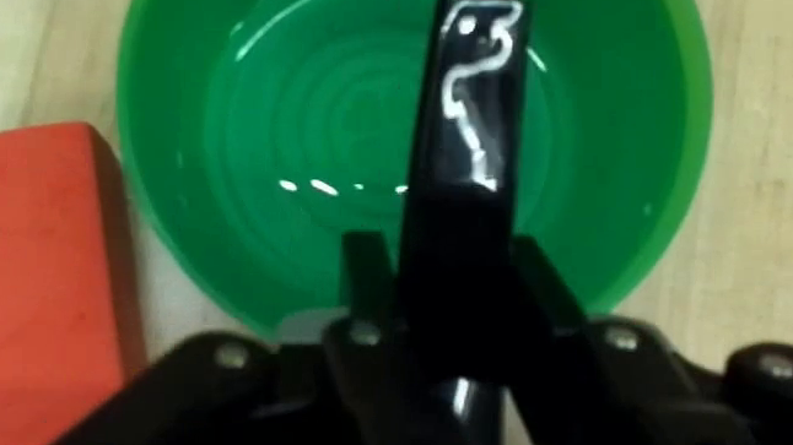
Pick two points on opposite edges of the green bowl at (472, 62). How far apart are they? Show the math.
Real span: about 12.3 cm
Opposite edges: (118, 84), (705, 48)
Span in the image = sqrt((705 - 118)^2 + (84 - 48)^2) = 588 px
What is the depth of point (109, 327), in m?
0.192
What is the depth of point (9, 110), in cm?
24.3
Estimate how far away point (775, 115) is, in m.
0.237
